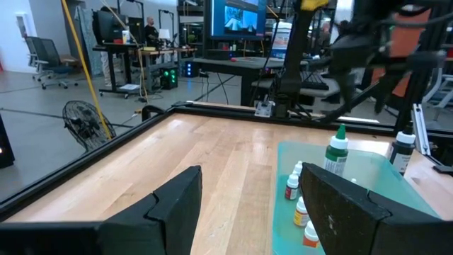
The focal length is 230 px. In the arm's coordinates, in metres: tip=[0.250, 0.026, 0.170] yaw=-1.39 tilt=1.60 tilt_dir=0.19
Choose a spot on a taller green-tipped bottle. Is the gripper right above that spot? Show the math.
Taller green-tipped bottle: at (337, 150)
Spot straight below the gripper: below the picture
Offset right in the picture ≈ 0.173 m
Offset up in the picture ≈ 0.250 m
Picture right, in the arm's axes = (cos(yaw), sin(yaw)) = (cos(-1.39), sin(-1.39)) = (0.180, -0.984)
Picture up, in the arm's axes = (-sin(yaw), cos(yaw)) = (0.984, 0.180)
Move = offset right × picture right + offset up × picture up = 0.173 × (0.180, -0.984) + 0.250 × (0.984, 0.180) = (0.277, -0.125) m
Goal = tip + move = (0.250, 0.026) + (0.277, -0.125) = (0.527, -0.099) m
Distance to move = √(0.277² + (-0.125)²) = 0.304 m
Lined up (within 0.02 m)? 0.304 ≥ 0.02, so no
